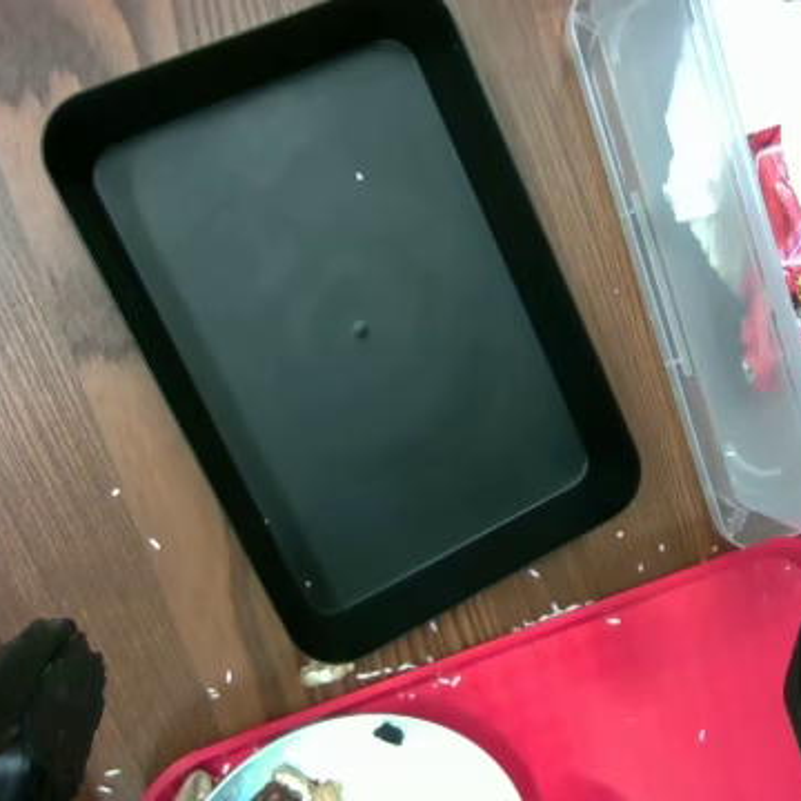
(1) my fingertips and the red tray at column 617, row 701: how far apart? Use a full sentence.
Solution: The distance separating the red tray at column 617, row 701 from the fingertips is 347 mm.
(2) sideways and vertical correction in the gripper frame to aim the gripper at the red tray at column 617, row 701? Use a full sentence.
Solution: In the gripper's own frame, pointing the fingers straight at the red tray at column 617, row 701 calls for a shift of 97 mm right and 254 mm down.
